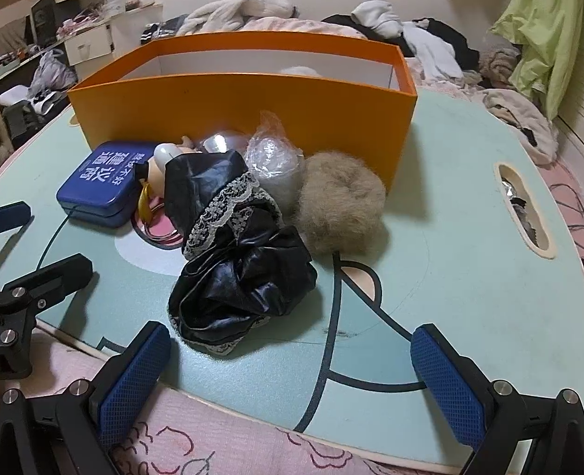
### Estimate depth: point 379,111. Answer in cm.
11.9 centimetres

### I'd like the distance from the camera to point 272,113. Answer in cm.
13.2 centimetres

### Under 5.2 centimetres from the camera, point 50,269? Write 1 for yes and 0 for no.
0

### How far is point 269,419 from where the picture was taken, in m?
0.092 metres

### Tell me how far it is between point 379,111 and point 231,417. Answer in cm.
13.9 centimetres

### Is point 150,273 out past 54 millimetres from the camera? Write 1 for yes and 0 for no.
1

